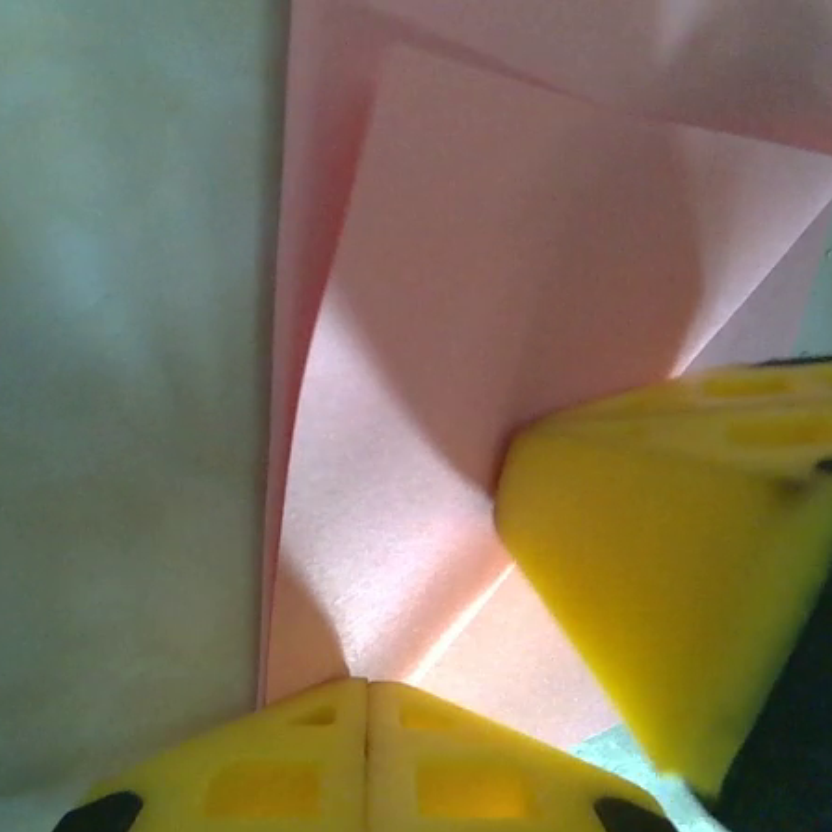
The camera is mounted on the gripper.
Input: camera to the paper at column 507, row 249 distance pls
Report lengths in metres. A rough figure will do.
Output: 0.08 meters.
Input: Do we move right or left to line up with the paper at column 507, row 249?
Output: Right.
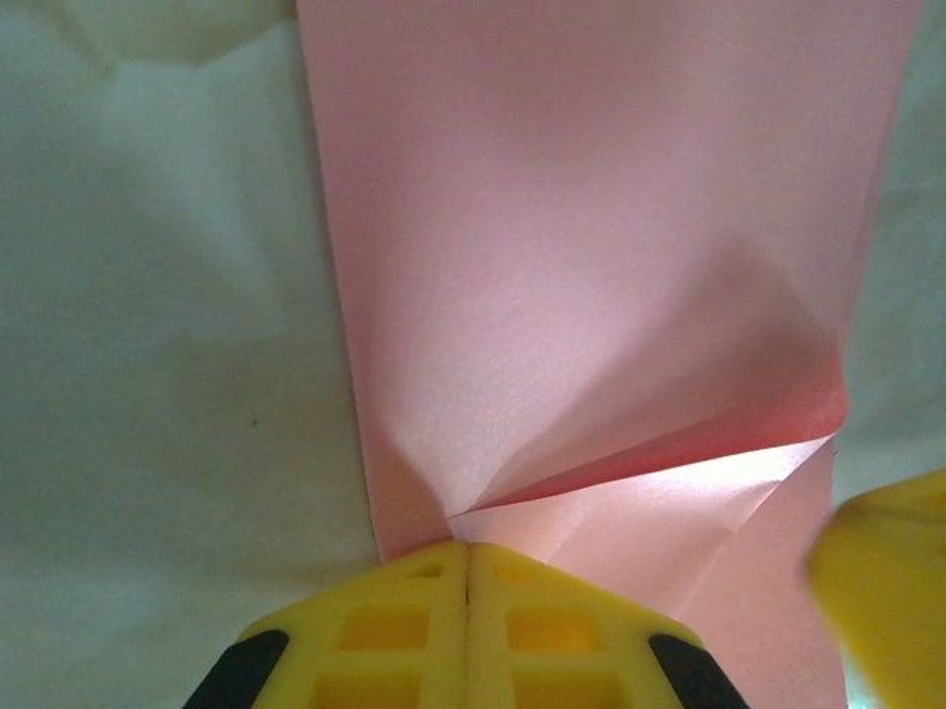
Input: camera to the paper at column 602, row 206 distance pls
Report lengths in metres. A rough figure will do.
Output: 0.08 meters.
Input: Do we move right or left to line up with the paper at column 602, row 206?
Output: Right.
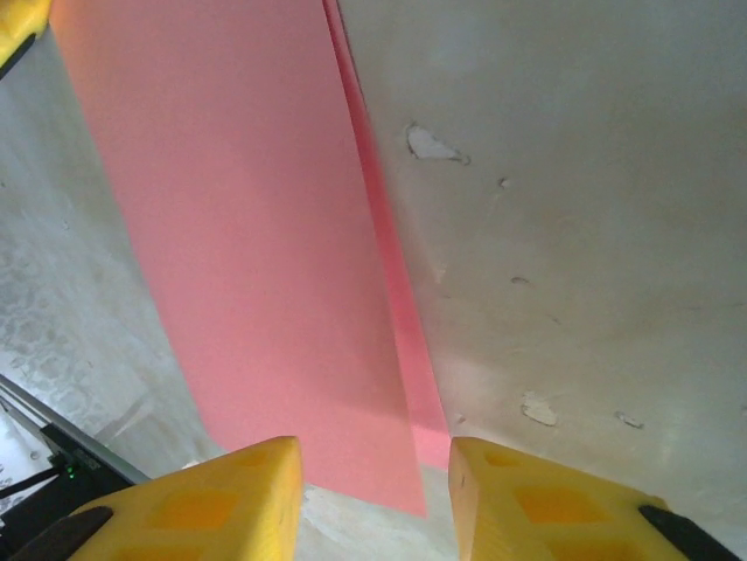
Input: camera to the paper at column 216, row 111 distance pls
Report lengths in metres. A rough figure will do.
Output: 0.11 meters.
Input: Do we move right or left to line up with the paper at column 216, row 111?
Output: Left.
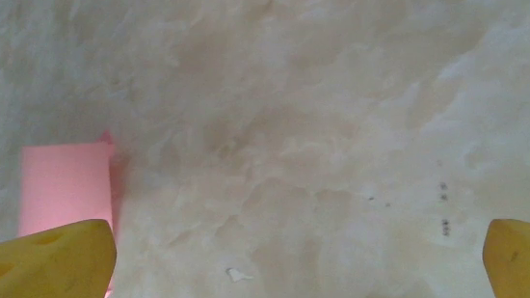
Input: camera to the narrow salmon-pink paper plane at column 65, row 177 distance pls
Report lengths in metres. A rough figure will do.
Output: 0.25 meters.
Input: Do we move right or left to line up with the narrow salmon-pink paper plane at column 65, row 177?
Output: Left.
